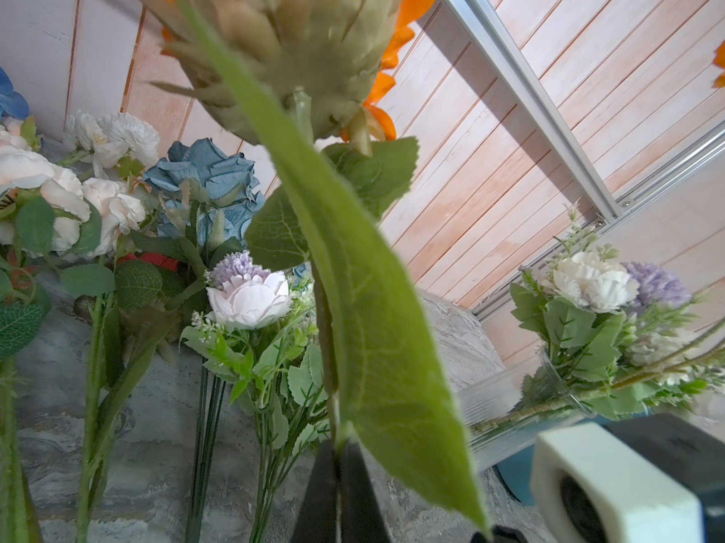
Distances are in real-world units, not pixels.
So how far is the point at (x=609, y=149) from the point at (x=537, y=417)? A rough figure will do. 59 cm.
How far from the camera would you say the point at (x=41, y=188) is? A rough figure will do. 20 cm.
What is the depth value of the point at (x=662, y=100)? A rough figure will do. 60 cm.
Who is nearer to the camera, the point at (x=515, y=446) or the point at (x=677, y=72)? The point at (x=515, y=446).
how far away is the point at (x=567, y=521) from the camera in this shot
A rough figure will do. 10 cm.
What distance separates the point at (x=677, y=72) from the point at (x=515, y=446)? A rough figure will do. 66 cm.
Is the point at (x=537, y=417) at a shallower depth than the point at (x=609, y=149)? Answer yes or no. Yes.
